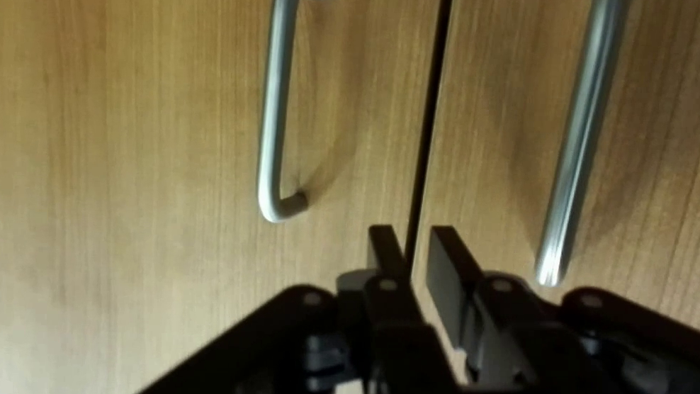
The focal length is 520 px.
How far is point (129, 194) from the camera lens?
0.272m

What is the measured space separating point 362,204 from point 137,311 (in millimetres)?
150

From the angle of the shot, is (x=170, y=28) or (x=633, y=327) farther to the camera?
(x=170, y=28)

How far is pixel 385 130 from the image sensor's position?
0.720ft

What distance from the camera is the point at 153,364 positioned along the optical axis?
28.8 cm

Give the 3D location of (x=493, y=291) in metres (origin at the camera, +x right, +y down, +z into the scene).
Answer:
(0.034, 0.023, 0.127)

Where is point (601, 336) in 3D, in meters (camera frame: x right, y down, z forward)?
(0.054, 0.030, 0.116)

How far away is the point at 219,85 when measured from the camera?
242 millimetres

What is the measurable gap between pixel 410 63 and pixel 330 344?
0.432 feet

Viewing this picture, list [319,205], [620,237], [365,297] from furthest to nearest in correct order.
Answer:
[319,205], [620,237], [365,297]

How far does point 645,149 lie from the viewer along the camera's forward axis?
0.624 ft

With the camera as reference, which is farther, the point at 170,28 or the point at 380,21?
the point at 170,28

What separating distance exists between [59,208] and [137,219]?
58mm

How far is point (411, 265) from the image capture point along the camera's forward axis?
0.226m

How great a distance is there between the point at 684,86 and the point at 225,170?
0.186m

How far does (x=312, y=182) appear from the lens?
234mm

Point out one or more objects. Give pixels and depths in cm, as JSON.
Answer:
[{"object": "matching bar", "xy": [580, 134], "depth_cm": 16.5}]

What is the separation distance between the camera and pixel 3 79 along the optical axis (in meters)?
0.292
